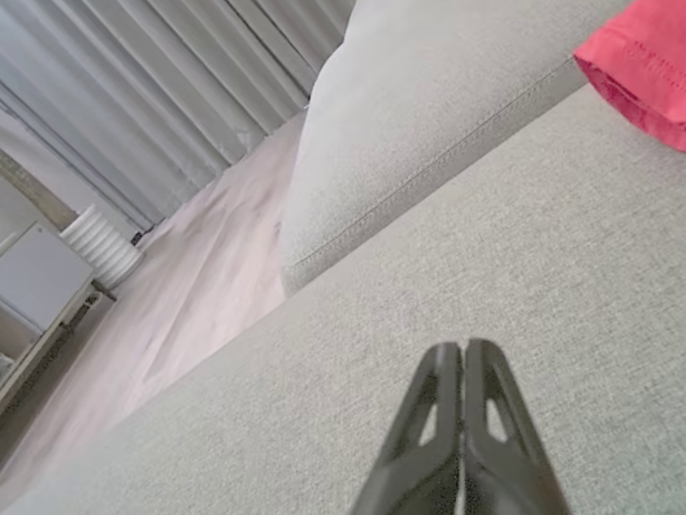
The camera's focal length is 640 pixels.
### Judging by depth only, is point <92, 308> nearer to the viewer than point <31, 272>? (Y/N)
N

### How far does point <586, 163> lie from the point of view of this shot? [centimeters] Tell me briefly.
Roughly 29.4 cm from the viewpoint.

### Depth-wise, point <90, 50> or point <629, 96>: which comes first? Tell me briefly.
Looks like point <629, 96>.

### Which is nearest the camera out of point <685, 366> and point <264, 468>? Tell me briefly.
Point <685, 366> is the nearer one.

